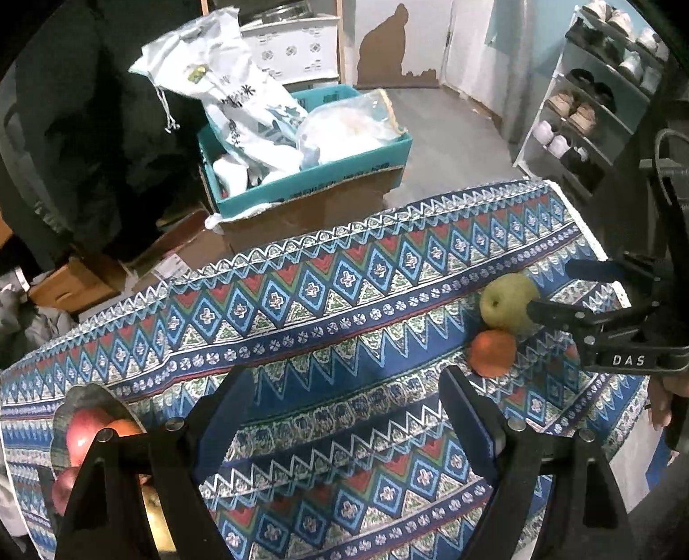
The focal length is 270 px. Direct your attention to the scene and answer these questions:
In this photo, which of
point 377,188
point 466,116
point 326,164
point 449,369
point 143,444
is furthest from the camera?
point 466,116

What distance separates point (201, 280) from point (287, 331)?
0.104 m

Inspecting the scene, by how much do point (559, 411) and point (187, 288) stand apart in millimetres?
425

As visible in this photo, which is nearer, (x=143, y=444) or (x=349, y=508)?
(x=143, y=444)

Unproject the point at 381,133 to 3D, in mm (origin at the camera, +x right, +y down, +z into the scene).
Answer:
(65, -256, 427)

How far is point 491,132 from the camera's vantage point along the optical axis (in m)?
1.150

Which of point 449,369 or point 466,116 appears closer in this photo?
point 449,369

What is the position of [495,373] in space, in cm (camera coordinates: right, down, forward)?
(14.1, 8.5, 21.6)

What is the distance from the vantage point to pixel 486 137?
1.112 metres

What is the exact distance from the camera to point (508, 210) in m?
0.325

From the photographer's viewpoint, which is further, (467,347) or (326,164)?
(326,164)

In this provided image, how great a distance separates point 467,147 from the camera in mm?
1044

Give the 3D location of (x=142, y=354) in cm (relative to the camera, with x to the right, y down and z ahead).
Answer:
(-22.0, 7.8, 22.9)

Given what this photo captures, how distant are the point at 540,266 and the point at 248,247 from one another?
0.464 meters

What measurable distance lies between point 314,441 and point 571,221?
46.8cm

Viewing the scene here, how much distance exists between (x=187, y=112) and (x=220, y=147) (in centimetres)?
10.3

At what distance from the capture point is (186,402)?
7.53 inches

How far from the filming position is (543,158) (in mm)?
856

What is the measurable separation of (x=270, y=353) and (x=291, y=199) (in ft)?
0.838

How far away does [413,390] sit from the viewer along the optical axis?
0.232 meters

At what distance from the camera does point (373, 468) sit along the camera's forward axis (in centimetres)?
19.4

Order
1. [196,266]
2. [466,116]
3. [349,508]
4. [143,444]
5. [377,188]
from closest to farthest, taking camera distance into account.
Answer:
[143,444] → [349,508] → [377,188] → [196,266] → [466,116]

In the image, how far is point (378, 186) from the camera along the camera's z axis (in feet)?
1.623
